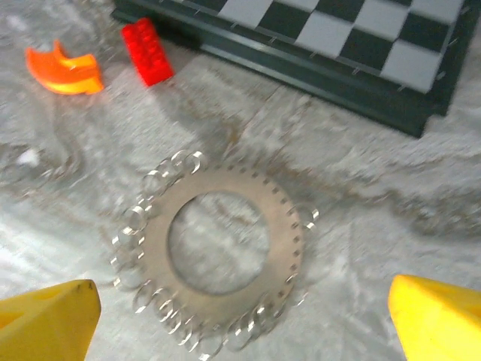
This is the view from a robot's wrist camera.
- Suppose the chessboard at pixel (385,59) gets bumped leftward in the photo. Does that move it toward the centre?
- yes
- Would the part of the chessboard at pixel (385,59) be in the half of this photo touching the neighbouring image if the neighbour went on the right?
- yes
